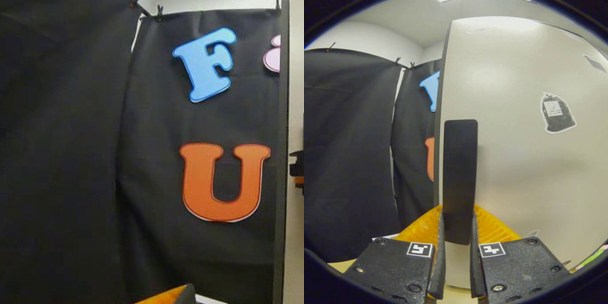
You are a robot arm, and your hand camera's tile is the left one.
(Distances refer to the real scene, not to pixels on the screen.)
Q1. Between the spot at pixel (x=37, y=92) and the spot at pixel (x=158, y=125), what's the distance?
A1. 0.473 m or so.

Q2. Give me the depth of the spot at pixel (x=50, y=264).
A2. Around 0.824 m.

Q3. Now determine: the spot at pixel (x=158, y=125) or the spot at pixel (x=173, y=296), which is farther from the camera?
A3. Farther: the spot at pixel (x=158, y=125)

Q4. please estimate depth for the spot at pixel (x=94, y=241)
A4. The spot at pixel (x=94, y=241) sits about 0.954 m away.

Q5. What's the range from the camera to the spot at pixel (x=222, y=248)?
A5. 0.896 m.

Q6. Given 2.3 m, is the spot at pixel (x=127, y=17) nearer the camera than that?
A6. yes

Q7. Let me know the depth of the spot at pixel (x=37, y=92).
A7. Looks like 0.863 m.

